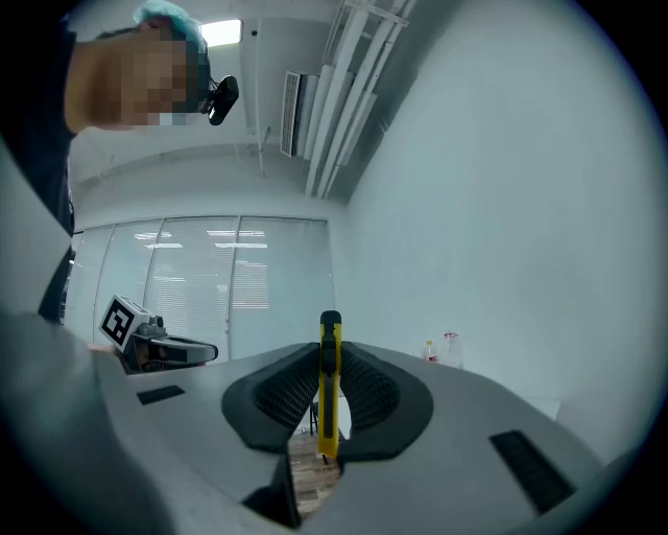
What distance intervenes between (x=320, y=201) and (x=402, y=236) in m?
1.425

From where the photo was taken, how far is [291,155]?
5.090ft

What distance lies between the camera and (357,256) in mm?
1781

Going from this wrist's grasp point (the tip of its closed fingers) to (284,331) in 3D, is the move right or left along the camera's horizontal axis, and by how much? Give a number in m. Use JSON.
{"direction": "left", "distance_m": 0.488}

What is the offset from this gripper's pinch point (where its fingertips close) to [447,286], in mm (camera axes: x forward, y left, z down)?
(589, -582, 53)

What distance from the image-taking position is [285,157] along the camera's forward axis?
220.3 centimetres

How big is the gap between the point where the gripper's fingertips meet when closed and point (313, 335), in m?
1.595

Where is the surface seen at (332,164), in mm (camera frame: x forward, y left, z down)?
(1599, 13, -1139)

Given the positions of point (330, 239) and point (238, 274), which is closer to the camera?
point (238, 274)

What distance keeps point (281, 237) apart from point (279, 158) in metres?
1.454

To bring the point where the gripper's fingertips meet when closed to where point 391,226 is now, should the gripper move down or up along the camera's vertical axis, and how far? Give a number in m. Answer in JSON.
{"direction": "up", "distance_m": 0.362}

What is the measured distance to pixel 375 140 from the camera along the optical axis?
1361 mm

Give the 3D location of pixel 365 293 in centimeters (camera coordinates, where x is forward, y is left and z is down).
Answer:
(156.0, -32.5, 27.5)

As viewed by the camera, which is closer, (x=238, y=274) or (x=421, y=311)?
(x=421, y=311)

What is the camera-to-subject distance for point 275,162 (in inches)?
83.70

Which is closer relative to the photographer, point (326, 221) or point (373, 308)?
point (373, 308)

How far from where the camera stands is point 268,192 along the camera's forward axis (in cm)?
194.8

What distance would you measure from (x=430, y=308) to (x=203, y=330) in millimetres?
1971

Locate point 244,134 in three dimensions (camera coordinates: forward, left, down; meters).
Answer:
(1.582, 1.190, -1.763)

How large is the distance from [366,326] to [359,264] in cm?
65.3

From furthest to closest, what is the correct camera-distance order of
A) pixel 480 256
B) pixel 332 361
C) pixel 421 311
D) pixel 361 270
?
pixel 361 270
pixel 421 311
pixel 480 256
pixel 332 361

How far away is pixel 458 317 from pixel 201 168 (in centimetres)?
337.2

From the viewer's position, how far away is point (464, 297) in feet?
1.948

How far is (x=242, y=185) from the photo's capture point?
188.3 centimetres

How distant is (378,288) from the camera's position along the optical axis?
1338mm

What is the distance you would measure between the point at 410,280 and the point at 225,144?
9.949ft

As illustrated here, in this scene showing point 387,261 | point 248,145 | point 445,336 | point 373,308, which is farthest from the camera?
point 248,145
